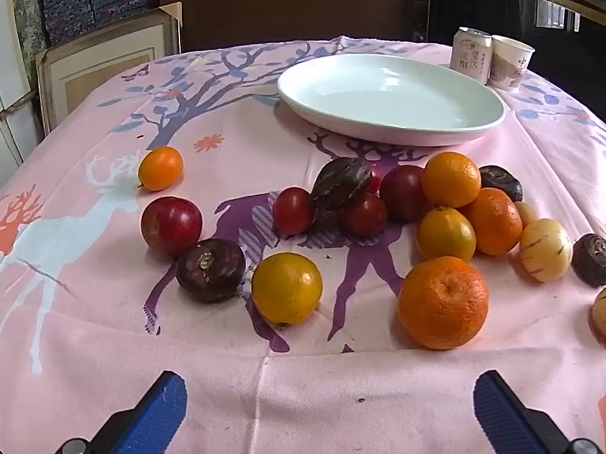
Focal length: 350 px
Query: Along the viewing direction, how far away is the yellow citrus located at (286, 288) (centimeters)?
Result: 17.0 cm.
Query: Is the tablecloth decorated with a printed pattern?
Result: Yes, it has a printed pattern.
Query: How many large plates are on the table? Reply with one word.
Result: One
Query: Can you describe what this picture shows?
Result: Assorted round fruits are spread across a pink tablecloth with deer and tree prints, with a pale plate, a can and a cup further back and two gripper fingers at the bottom edge.
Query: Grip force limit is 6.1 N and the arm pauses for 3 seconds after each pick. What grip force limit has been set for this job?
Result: 6.1 N
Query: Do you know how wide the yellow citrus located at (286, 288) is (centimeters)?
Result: 3.6 cm.
